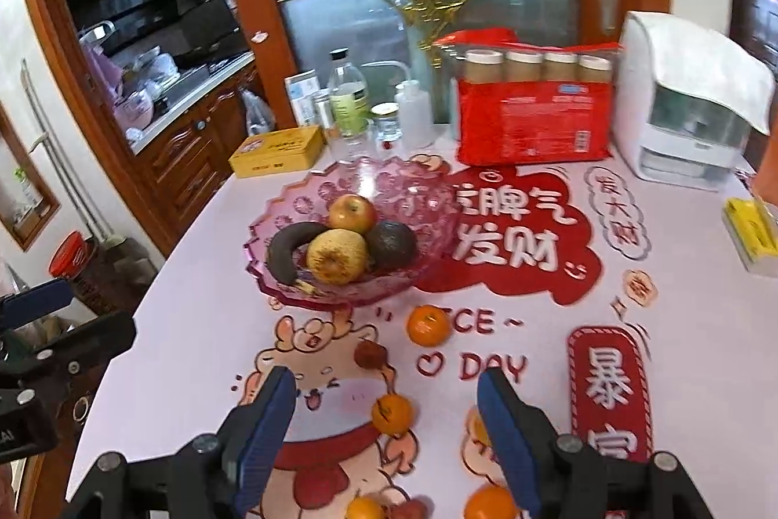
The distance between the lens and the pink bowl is 49 cm.
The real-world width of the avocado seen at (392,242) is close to 6 cm.
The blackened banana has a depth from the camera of 41 cm.
